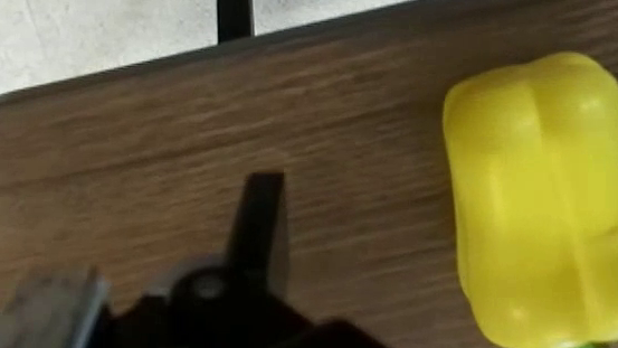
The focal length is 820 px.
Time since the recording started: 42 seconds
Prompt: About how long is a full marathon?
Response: About 42.2 kilometres (26.2 miles)

Prompt: What is the distance between the brown table seen at x=350, y=154 and the toy bell pepper seen at x=557, y=212, measured point to point? Roughly is fine. Reply in plain English.
Response: The actual distance between the brown table seen at x=350, y=154 and the toy bell pepper seen at x=557, y=212 is close to 7 centimeters.

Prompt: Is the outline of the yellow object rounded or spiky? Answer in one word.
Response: Rounded

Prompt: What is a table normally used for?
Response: Holding things, eating or working at

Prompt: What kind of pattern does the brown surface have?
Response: It has a streaky wood-grain pattern.

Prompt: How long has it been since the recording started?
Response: 42 seconds

Prompt: what's the real distance pixel x=212, y=205 to pixel x=100, y=226
Roughly is fine. Reply in plain English.
Response: The distance separating pixel x=212, y=205 and pixel x=100, y=226 is roughly 3 centimeters.

